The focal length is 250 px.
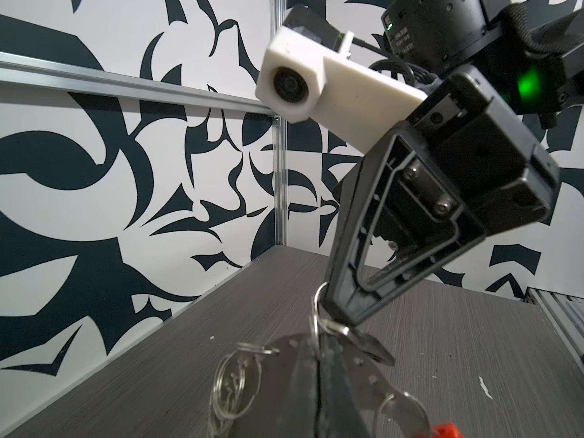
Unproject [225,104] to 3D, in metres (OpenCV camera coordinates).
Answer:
(-0.151, -0.250, 0.578)

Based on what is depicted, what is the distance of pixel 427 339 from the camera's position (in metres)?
0.445

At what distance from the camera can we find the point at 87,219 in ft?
1.382

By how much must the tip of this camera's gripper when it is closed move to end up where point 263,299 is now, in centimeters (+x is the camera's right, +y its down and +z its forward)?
(-7.0, 12.4, 48.4)

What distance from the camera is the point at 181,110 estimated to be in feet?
1.721

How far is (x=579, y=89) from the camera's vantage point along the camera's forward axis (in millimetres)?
137

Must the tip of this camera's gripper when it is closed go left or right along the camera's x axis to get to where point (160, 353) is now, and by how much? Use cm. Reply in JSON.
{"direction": "left", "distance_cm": 23.0}

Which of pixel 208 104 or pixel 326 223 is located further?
pixel 326 223

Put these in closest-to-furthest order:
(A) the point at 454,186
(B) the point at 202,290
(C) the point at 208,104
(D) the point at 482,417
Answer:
1. (A) the point at 454,186
2. (D) the point at 482,417
3. (C) the point at 208,104
4. (B) the point at 202,290

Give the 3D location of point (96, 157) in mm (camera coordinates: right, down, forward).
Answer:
(-305, -92, 417)

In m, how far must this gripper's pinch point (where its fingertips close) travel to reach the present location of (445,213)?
0.081

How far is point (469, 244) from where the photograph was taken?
0.104m

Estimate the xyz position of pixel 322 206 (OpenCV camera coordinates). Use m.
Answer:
(0.106, -0.041, 0.808)

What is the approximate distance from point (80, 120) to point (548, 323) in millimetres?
911

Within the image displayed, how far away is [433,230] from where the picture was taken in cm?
11.3

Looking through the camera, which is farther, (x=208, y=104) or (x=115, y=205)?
(x=208, y=104)

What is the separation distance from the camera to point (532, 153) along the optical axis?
0.091 meters

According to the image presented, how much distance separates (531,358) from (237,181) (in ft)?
2.369

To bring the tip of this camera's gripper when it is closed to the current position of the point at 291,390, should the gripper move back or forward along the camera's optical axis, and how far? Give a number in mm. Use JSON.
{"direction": "back", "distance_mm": 27}

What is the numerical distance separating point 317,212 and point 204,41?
1.708 ft

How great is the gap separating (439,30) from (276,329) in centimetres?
48.3

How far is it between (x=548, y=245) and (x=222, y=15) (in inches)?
36.18

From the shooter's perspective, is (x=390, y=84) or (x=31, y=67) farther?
(x=31, y=67)

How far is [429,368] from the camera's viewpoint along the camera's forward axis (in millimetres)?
391

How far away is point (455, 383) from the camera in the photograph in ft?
1.192

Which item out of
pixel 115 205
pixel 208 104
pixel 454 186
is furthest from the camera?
pixel 208 104

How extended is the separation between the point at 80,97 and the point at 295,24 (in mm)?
418
